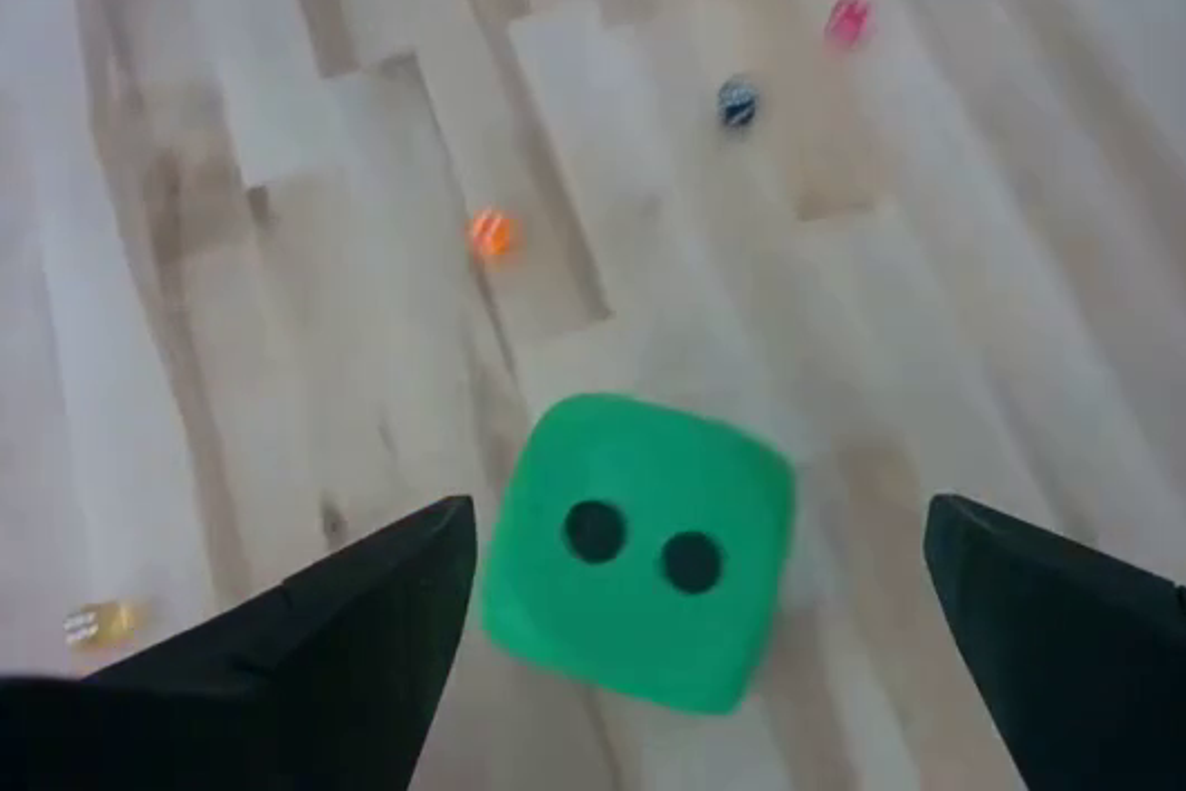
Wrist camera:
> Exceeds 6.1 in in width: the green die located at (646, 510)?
No
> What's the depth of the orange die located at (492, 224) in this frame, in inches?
12 in
